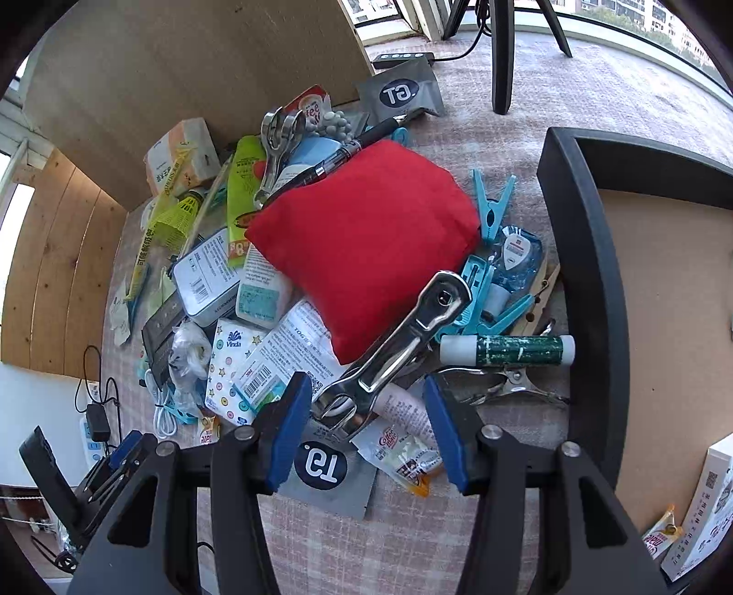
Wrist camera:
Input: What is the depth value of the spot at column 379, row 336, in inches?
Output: 5.8 inches
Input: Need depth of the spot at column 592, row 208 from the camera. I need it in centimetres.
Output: 9.2 centimetres
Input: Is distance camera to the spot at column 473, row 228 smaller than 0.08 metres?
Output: no
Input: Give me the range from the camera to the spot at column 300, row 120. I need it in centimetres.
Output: 17.0 centimetres
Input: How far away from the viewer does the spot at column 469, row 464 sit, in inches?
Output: 2.5 inches
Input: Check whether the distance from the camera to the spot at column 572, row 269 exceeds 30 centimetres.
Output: no
